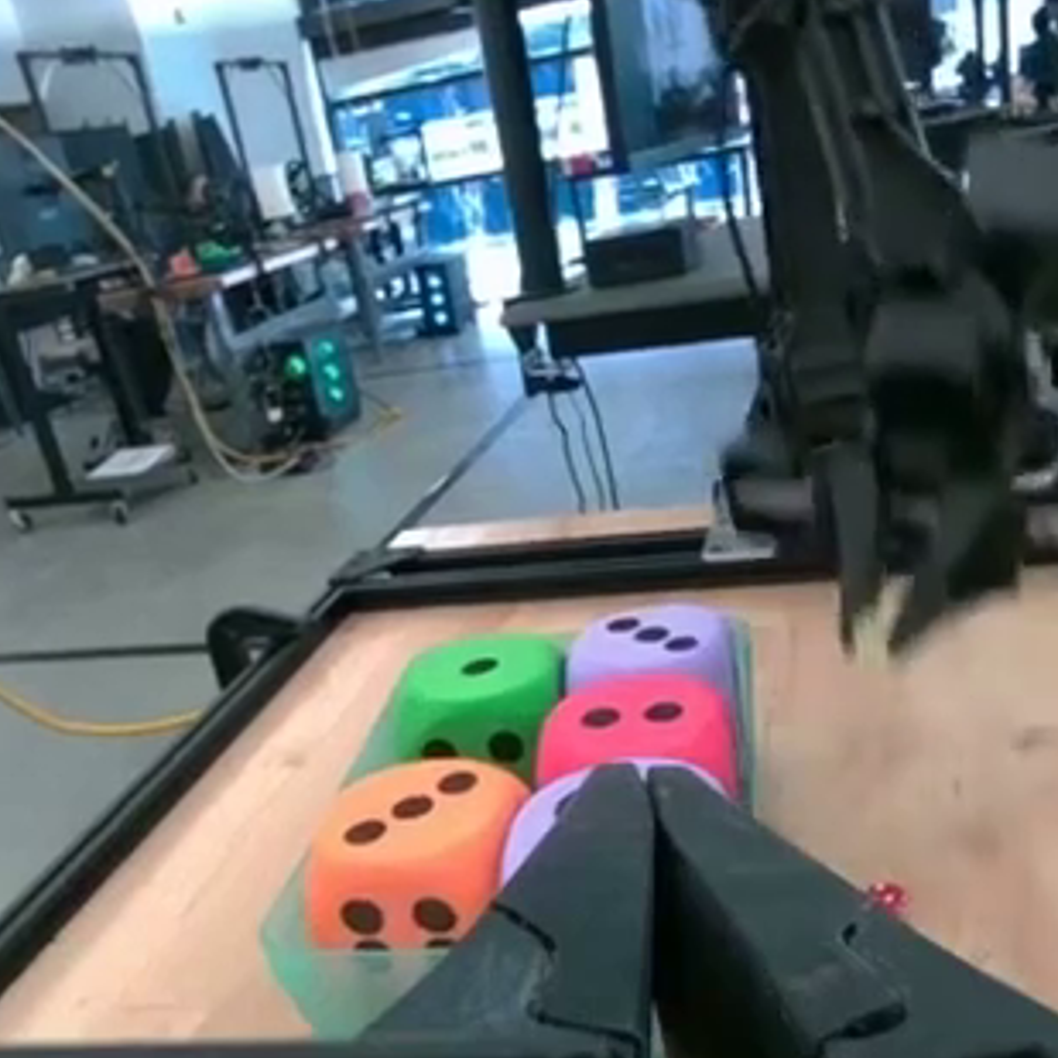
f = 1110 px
**Is the dice at (412, 833) more than 4.3 cm wide from edge to edge?**
yep

**The purple die at (655, 638) is fixed in place; which horizontal direction should the dice at (412, 833) be shifted to reach it?**
right

**Toward the dice at (412, 833) in the image: is the purple die at (655, 638) moved up or down?**
down

